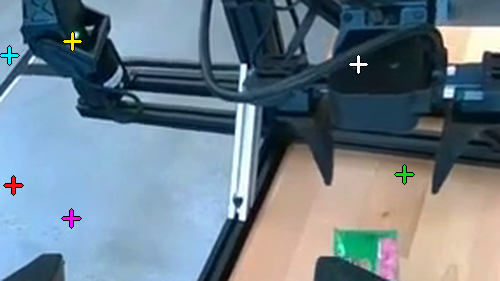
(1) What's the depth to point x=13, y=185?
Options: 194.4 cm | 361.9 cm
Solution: 194.4 cm
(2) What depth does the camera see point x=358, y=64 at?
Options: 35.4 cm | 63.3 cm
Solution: 35.4 cm
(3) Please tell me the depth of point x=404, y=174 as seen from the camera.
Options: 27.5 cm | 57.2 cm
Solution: 57.2 cm
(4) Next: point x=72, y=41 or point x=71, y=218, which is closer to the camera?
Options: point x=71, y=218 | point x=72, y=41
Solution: point x=72, y=41
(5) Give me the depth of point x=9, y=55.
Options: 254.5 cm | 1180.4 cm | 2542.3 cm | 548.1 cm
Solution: 254.5 cm
